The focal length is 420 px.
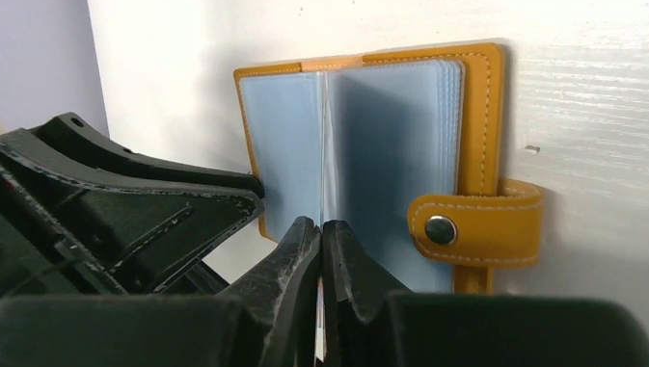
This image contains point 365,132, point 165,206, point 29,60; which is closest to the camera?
point 365,132

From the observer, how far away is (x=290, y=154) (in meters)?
0.201

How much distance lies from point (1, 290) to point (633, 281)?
260mm

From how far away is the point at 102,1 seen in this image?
0.464m

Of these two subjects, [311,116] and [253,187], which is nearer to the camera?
[311,116]

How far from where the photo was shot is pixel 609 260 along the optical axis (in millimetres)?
112

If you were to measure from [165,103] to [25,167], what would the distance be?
0.631ft

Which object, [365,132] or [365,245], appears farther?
[365,245]

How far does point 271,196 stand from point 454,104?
0.127 m

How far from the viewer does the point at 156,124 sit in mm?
397

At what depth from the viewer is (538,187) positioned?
0.123 m

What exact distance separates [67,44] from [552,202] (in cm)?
63.5

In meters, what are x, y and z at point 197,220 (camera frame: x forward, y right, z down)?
(0.214, -0.065, 0.019)

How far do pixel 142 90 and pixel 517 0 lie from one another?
37.9 centimetres

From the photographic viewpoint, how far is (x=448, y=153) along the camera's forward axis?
0.133 meters

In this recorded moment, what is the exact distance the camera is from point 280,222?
0.744ft

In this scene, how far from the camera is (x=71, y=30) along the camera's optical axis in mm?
559

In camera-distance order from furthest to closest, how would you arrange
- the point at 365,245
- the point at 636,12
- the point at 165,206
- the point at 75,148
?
1. the point at 75,148
2. the point at 165,206
3. the point at 365,245
4. the point at 636,12

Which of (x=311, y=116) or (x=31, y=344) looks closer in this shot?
(x=31, y=344)

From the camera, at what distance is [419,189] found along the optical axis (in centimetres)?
14.7

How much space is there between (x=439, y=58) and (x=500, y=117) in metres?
0.030

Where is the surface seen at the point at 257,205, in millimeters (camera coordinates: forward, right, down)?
(223, -35, 12)

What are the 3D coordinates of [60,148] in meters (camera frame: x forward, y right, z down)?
(0.228, -0.145, -0.019)
